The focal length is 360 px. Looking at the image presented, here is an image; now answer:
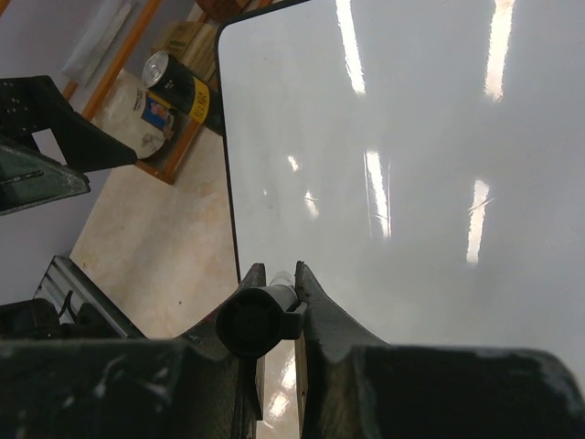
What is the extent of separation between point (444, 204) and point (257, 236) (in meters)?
0.200

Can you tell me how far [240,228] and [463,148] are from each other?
24.3 cm

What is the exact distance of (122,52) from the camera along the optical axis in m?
0.528

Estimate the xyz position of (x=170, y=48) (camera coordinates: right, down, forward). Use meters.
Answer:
(-0.216, -0.307, 0.629)

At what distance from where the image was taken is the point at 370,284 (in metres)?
0.306

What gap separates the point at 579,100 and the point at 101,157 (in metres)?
0.396

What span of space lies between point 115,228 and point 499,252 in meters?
0.655

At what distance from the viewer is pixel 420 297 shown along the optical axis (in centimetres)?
27.9

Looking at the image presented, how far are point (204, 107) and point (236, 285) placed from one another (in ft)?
0.840

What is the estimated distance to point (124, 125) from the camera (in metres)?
0.564

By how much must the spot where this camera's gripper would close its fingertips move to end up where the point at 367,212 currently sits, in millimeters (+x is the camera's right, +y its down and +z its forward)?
(65, -28, 141)

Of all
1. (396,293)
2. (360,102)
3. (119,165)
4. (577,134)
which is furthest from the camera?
(119,165)

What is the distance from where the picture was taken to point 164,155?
632 mm

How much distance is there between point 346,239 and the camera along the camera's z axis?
1.017 feet

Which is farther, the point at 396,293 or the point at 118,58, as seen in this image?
the point at 118,58

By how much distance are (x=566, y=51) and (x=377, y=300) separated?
209 mm

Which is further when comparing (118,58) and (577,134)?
(118,58)

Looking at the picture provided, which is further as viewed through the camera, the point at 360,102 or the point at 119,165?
the point at 119,165

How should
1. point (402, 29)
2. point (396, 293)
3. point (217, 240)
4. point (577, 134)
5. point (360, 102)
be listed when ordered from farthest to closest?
point (217, 240), point (396, 293), point (360, 102), point (402, 29), point (577, 134)

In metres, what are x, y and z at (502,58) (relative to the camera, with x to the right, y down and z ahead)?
(0.122, -0.095, 0.205)

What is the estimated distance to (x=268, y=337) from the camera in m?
0.078

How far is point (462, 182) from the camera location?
238 millimetres

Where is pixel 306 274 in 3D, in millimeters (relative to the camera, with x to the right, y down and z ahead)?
(5, 19, 132)

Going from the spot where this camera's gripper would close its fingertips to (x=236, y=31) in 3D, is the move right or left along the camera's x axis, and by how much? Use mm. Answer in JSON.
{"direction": "left", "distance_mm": 48}

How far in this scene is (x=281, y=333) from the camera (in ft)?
0.272

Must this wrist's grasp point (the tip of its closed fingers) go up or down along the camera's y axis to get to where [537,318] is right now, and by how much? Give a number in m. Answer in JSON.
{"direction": "down", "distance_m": 0.042}

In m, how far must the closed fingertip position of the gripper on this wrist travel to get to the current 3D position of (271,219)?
0.217
